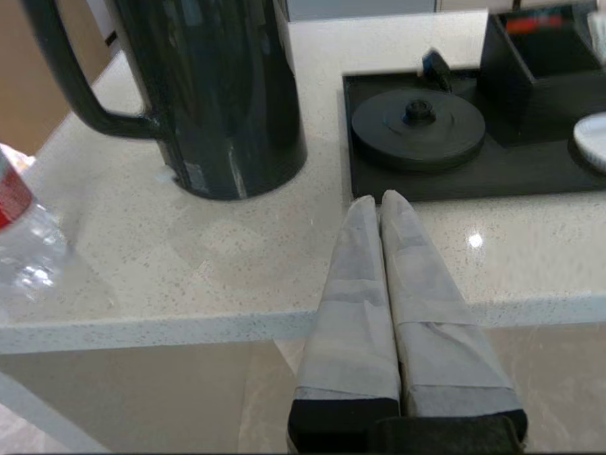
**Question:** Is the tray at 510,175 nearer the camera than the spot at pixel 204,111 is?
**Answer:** no

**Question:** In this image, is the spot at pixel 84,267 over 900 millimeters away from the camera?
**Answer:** no

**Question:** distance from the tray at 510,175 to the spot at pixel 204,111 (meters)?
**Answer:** approx. 0.286 meters

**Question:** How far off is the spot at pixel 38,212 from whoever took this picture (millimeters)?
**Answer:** approx. 351 millimeters

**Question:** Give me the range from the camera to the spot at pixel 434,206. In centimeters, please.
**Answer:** approx. 38.3 centimeters

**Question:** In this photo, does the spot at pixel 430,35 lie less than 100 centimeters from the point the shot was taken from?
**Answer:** yes

